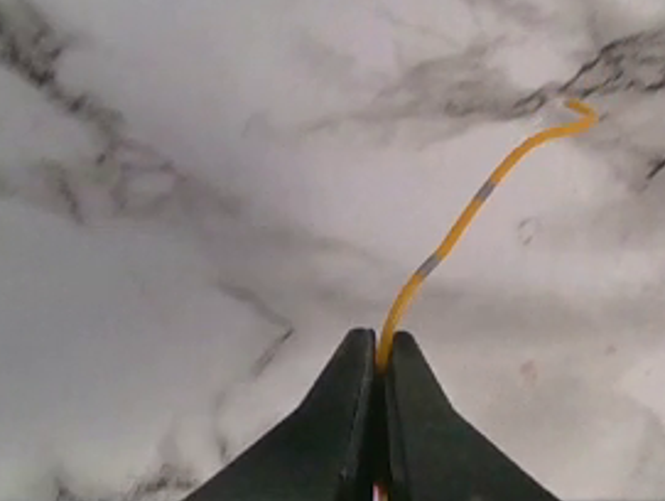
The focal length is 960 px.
Give me the range from the camera to the point at (119, 276).
Options: 349 mm | 167 mm
167 mm
What is the depth value of the point at (236, 433)?
Options: 175 mm | 91 mm | 47 mm | 24 mm
175 mm
Estimate depth: the point at (153, 94).
Options: 110 mm | 166 mm | 72 mm | 253 mm
166 mm
In the actual world, the point at (236, 433) is how far from the point at (317, 389)?
Options: 372 mm | 111 mm | 203 mm | 61 mm
61 mm
